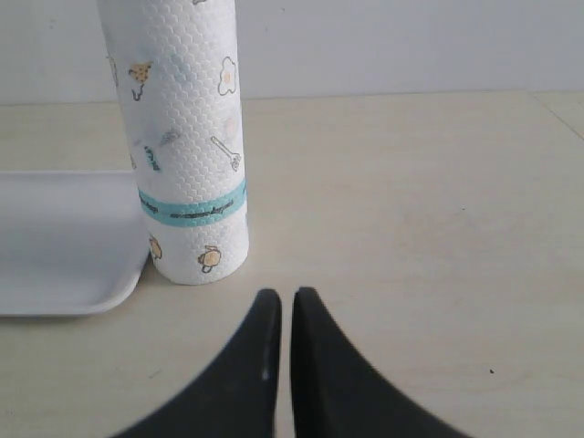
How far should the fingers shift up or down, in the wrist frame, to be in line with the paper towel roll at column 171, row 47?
up 63 millimetres
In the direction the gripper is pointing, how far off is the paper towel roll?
approx. 177 millimetres
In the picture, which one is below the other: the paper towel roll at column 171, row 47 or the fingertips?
the fingertips
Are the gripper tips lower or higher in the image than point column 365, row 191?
lower
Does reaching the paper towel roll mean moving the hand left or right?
left
